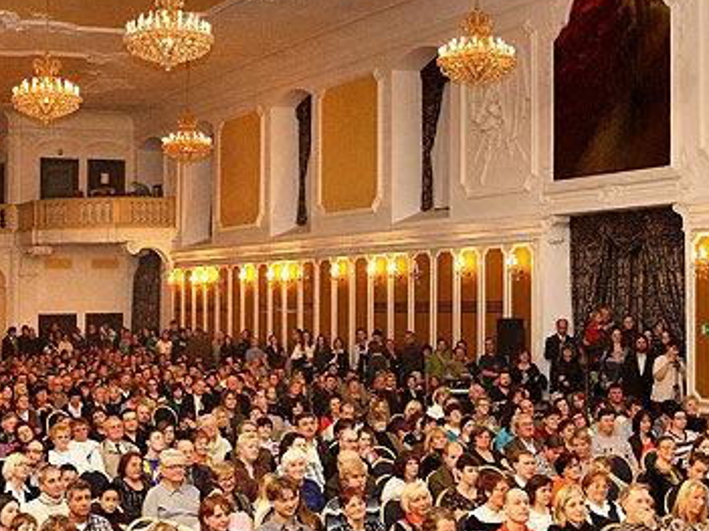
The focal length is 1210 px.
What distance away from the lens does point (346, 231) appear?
2149 centimetres

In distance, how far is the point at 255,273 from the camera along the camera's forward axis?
24.4 metres

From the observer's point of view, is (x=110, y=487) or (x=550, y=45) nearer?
(x=110, y=487)

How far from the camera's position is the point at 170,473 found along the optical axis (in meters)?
7.87

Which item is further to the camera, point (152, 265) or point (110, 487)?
point (152, 265)

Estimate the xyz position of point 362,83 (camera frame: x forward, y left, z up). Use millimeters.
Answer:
(20799, -123, 3054)

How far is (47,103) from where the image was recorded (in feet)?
51.0

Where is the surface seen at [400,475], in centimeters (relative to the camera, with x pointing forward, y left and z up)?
(909, -35, -158)

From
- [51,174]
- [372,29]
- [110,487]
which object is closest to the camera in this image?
[110,487]

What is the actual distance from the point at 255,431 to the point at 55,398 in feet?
15.2

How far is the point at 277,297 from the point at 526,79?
8157 millimetres

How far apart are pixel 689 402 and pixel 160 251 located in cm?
1691

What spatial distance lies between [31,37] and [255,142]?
16.5 ft

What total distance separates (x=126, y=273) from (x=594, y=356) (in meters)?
18.7

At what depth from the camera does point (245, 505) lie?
8144 mm

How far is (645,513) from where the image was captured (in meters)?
6.93

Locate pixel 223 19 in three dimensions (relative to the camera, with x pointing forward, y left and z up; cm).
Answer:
(2030, 218, 406)

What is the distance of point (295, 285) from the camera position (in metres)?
23.0

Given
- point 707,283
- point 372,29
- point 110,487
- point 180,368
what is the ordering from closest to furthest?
point 110,487, point 707,283, point 180,368, point 372,29

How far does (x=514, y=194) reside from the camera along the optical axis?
1730 centimetres

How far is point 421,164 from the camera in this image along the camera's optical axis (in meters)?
20.2

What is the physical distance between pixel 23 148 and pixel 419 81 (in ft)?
45.4

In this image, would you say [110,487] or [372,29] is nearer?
[110,487]
